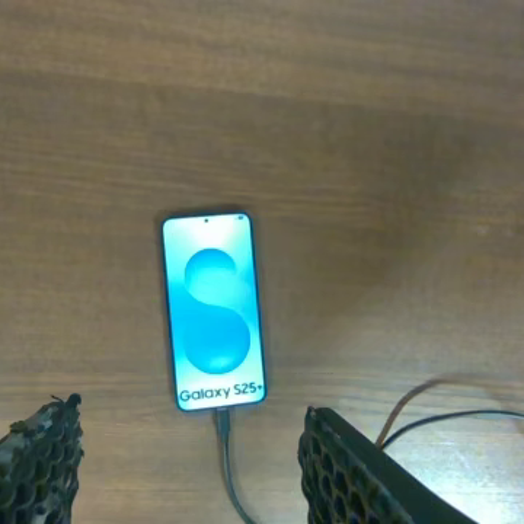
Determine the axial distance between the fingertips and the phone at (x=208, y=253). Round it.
28 cm
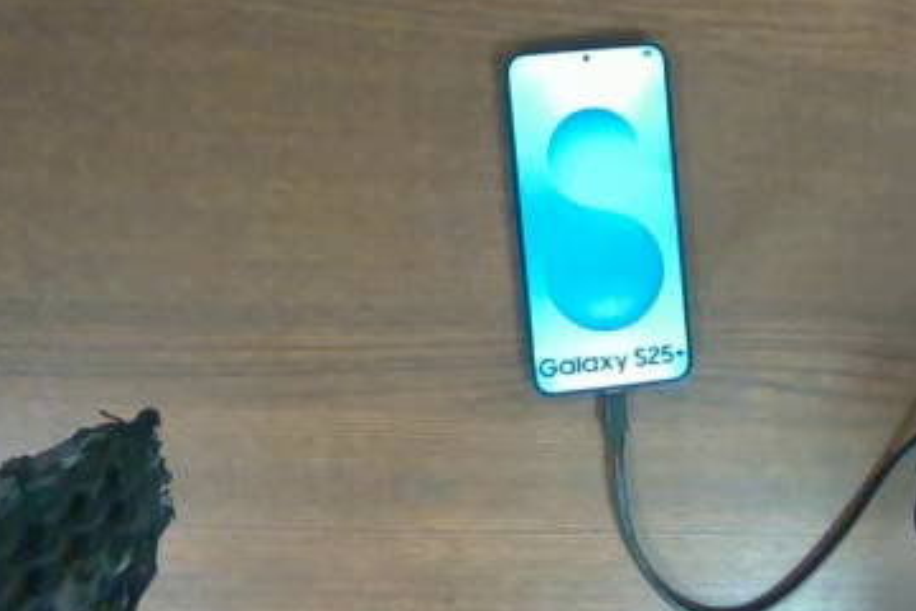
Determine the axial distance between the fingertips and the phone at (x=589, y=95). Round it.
29 cm
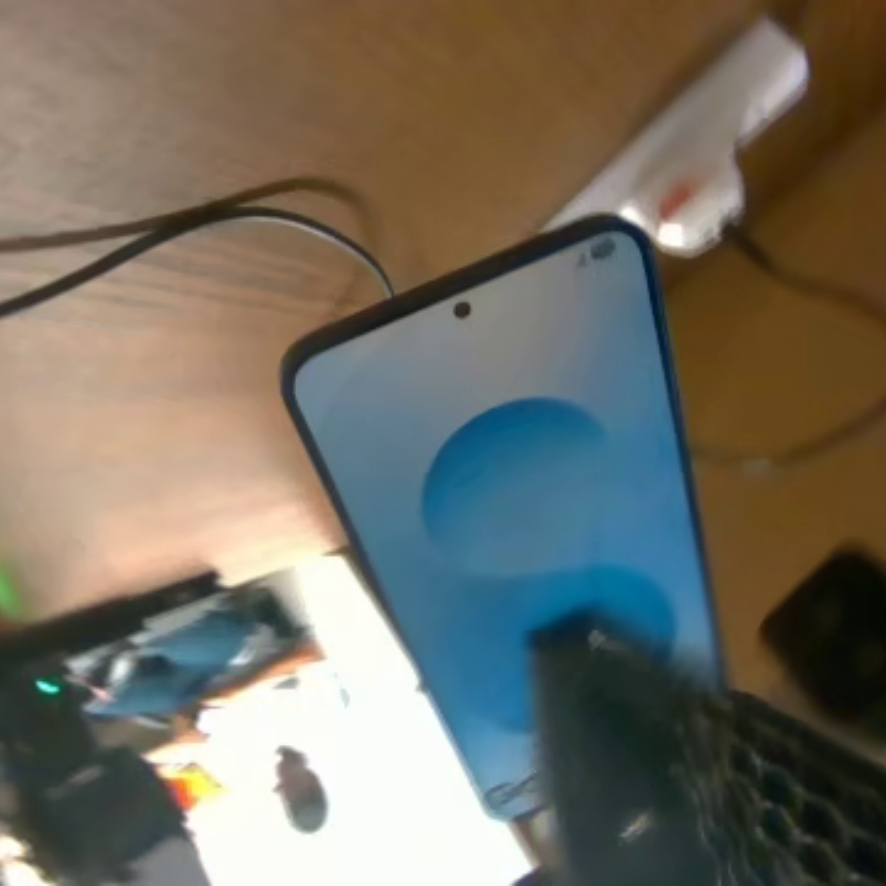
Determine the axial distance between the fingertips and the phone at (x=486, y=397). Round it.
8 cm
